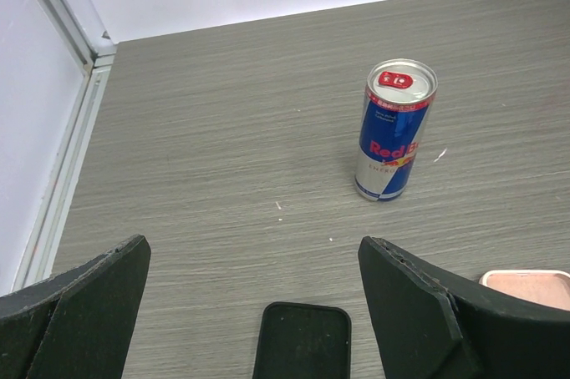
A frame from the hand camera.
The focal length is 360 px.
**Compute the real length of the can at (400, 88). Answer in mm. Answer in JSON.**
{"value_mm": 136}

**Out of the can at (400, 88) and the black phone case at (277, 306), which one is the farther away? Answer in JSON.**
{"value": "black phone case"}

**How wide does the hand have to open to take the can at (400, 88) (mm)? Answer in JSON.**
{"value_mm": 49}

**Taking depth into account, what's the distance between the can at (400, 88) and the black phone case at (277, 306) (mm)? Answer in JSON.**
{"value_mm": 207}

